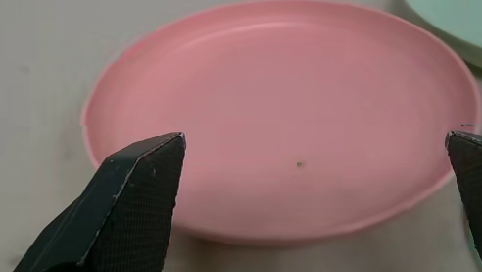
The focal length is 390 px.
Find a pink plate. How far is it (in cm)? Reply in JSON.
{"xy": [282, 110], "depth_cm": 20.8}
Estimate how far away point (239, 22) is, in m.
0.27
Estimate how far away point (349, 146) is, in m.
0.19
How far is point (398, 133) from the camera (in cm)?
18.9
